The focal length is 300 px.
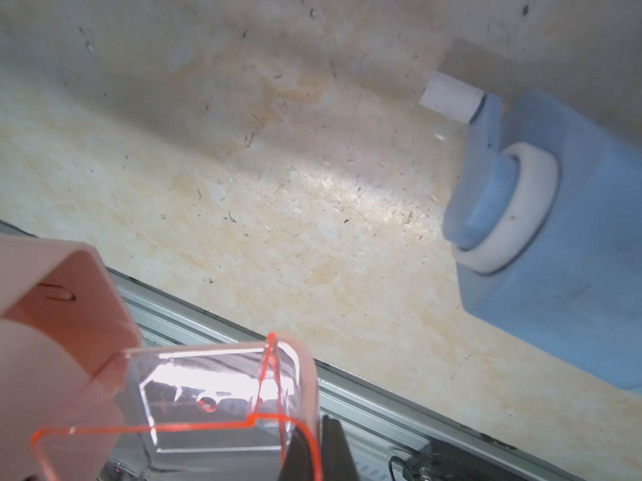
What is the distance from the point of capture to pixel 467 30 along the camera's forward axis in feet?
0.380

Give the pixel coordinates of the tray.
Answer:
(212, 402)

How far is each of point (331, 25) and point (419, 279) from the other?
12.8 cm

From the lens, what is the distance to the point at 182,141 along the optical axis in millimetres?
172

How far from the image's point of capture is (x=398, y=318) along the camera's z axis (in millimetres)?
201

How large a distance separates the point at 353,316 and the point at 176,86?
0.166 meters

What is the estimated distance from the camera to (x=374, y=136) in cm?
14.4

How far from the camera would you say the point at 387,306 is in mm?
198

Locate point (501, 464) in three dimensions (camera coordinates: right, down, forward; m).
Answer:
(0.152, 0.176, 0.247)

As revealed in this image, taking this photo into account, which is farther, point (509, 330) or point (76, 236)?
point (76, 236)

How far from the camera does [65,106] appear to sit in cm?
18.0

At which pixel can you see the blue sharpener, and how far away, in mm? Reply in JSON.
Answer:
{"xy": [619, 256], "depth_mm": 68}

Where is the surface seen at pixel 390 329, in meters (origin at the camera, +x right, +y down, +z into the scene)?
(0.048, 0.058, 0.209)

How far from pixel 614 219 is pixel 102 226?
0.281 meters

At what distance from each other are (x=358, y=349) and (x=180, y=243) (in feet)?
0.495

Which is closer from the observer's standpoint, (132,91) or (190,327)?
(132,91)

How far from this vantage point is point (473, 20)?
0.114 m

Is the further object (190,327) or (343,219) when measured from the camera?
(190,327)

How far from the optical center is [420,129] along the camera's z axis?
0.450ft
